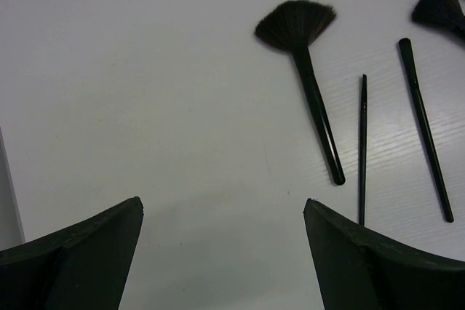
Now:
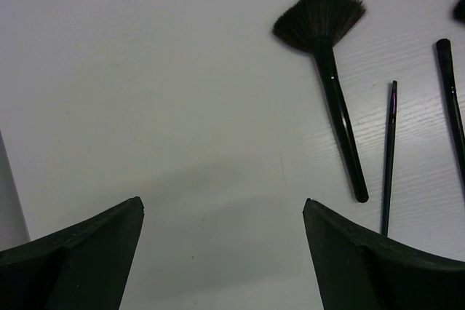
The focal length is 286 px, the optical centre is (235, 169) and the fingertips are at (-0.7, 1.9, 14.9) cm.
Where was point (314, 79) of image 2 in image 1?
[293, 75]
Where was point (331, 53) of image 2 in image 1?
[307, 52]
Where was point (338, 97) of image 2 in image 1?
[315, 90]
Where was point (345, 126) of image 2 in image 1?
[321, 117]
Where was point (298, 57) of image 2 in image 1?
[278, 55]
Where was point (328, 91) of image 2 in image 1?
[306, 85]
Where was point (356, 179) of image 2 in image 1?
[334, 164]
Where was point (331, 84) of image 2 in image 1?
[308, 78]
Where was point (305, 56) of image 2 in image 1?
[285, 54]
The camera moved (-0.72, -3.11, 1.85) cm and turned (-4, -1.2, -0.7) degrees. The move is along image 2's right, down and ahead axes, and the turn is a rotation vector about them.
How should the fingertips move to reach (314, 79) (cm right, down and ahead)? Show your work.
In image 1: (293, 75)
Lens distortion: small
With the camera's turn undone = (293, 75) rotated by (4, 1.2, 0.7) degrees = (302, 53)
Shift in y = 53 - 79 = -26 px
Pixels from centre = 53 - 169 = -116 px
Depth = (focal length × move down - pixels from centre × move ahead) / shift = (286 × (-3.11) - (-116) × 1.85) / (-26) = (-889.46 - (-214.6)) / (-26) = -674.86 / (-26) = 26.0 cm
Right of the camera = (x - centre x) × depth / focal length = (314 - 235) × 26.0 / 286 = 7.2 cm
Down from the camera = (y - centre y) × depth / focal length = (79 - 169) × 26.0 / 286 = -8.2 cm
From the fingertips = (right, down, depth) - fingertips = (7.2, -8.2, 26.0) - (-0.7, 1.9, 14.9) = (7.9, -10.1, 11.1) cm
Would closing now pinch that exact spot? no
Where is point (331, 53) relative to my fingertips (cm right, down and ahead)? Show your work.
In image 1: (307, 52)
Lens distortion: small
With the camera's turn undone = (307, 52) rotated by (4, 1.2, 0.7) degrees = (317, 28)
Shift in y = 28 - 53 = -25 px
Pixels from centre = 28 - 169 = -141 px
Depth = (focal length × move down - pixels from centre × move ahead) / shift = (286 × (-3.11) - (-141) × 1.85) / (-25) = (-889.46 - (-260.85)) / (-25) = -628.61 / (-25) = 25.1 cm
Right of the camera = (x - centre x) × depth / focal length = (331 - 235) × 25.1 / 286 = 8.4 cm
Down from the camera = (y - centre y) × depth / focal length = (53 - 169) × 25.1 / 286 = -10.2 cm
From the fingertips = (right, down, depth) - fingertips = (8.4, -10.2, 25.1) - (-0.7, 1.9, 14.9) = (9.1, -12.1, 10.2) cm
Would closing now pinch that exact spot? no
